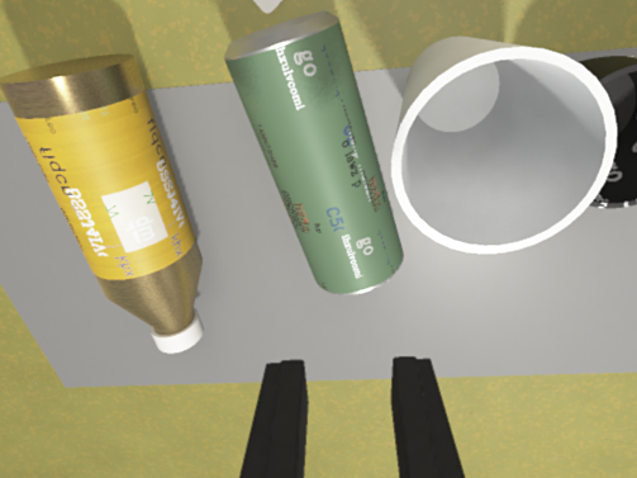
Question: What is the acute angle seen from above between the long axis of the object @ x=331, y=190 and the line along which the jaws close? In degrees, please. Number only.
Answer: 75

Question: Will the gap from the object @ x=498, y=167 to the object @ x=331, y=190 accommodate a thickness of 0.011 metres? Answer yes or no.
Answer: Yes.

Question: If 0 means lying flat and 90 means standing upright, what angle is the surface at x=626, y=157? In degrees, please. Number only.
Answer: 79

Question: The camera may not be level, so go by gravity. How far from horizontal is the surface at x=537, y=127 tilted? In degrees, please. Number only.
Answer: 84

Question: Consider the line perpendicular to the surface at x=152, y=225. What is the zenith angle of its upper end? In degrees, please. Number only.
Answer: 50

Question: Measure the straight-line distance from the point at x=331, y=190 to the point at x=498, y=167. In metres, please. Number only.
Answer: 0.076

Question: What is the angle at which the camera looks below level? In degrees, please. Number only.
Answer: 57

